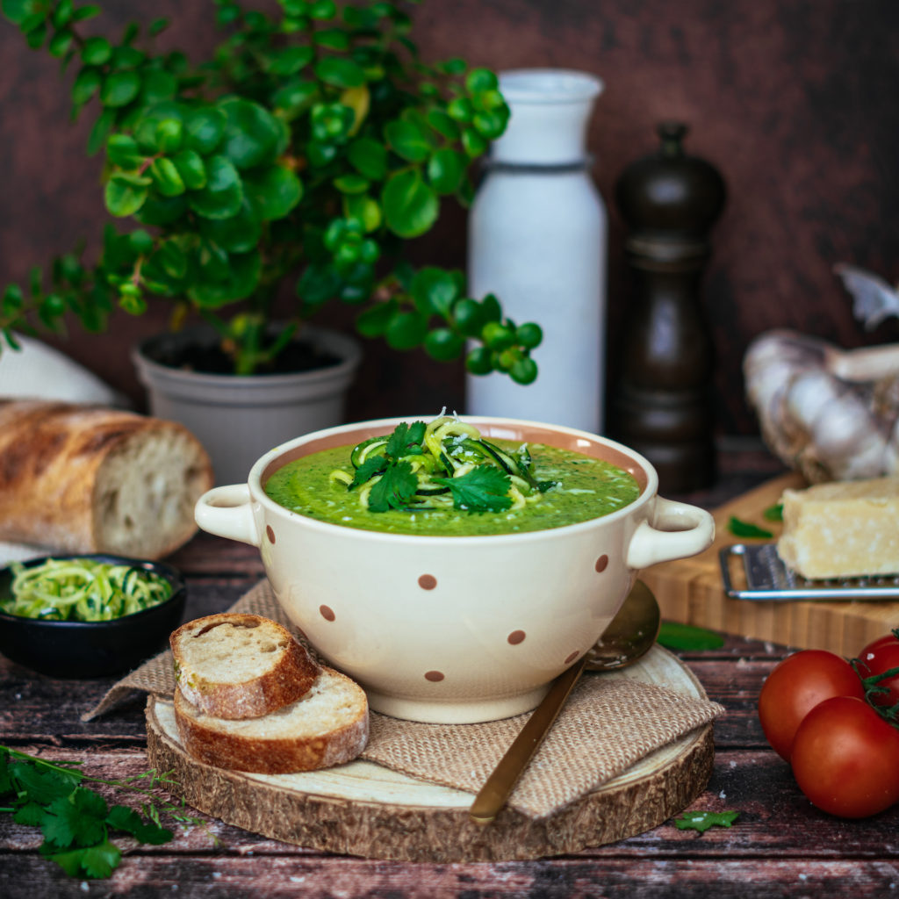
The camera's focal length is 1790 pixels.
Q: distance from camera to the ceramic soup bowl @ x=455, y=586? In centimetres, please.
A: 57.9
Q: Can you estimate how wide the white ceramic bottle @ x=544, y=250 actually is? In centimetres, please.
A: 6.7
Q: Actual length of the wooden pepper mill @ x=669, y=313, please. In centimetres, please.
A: 18.5
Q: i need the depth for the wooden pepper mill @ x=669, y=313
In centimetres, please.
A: 89.4
